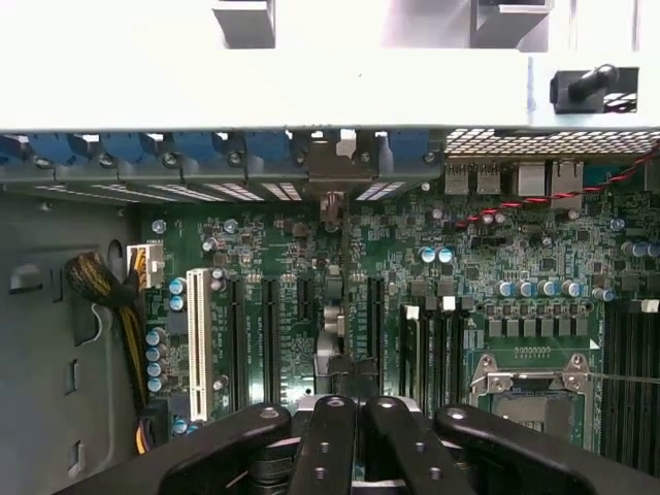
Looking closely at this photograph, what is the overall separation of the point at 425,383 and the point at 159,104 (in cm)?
21.0

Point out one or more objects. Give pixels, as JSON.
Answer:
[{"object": "gpu", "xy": [333, 319]}]

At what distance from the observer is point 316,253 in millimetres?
237

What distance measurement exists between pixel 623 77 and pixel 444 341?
175 mm

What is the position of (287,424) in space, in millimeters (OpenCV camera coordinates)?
(-10, 42, 100)

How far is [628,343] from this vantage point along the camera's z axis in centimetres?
24.0

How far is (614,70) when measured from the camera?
79 millimetres

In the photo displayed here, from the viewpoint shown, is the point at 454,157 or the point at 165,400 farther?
the point at 165,400

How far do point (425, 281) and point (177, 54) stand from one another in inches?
7.39

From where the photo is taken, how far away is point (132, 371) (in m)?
0.230

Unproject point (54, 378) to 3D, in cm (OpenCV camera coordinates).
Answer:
(-11.6, 5.3, 16.9)

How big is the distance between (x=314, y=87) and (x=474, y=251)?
18.0 cm

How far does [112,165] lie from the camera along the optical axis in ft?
0.415

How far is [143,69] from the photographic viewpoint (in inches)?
3.32

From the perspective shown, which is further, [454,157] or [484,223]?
[484,223]

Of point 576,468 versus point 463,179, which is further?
point 463,179

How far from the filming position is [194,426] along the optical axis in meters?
0.235

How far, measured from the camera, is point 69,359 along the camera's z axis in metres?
0.179
